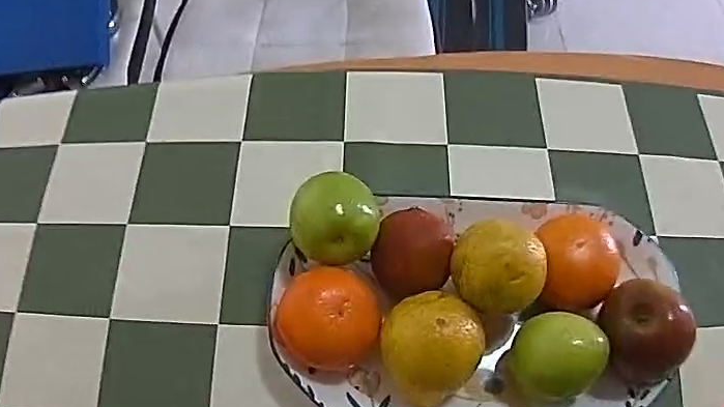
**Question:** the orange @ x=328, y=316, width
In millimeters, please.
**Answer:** About 63 millimeters.

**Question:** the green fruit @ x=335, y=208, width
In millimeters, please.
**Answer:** About 54 millimeters.

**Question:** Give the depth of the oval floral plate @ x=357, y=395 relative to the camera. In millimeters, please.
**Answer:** About 387 millimeters.

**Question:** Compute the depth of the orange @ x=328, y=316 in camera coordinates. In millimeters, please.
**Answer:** About 363 millimeters.

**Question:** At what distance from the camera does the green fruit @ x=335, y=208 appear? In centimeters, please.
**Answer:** About 37.5 centimeters.

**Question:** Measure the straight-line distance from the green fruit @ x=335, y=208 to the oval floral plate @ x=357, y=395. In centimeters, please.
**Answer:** About 11.6 centimeters.

